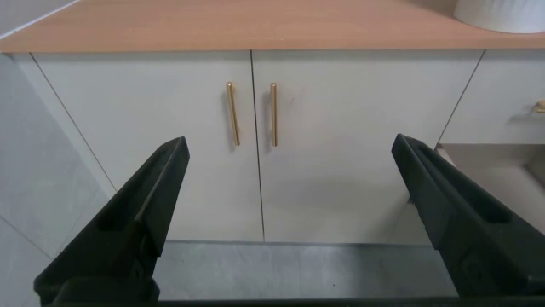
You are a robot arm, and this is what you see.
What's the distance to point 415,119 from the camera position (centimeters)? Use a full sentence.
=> The distance from the camera to point 415,119 is 57.5 cm.
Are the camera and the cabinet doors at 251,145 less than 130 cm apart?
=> yes
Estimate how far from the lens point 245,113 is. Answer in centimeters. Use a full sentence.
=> The camera depth at point 245,113 is 57.4 cm.
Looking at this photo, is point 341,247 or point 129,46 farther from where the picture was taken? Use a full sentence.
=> Comparing how far point 341,247 and point 129,46 are from the camera, the farther is point 341,247.
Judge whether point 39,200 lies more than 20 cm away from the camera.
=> yes
